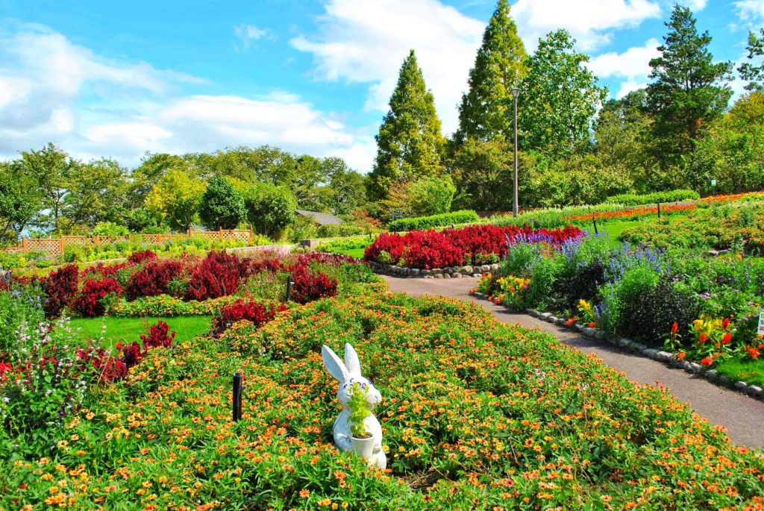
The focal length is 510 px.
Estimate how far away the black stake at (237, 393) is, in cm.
373.8
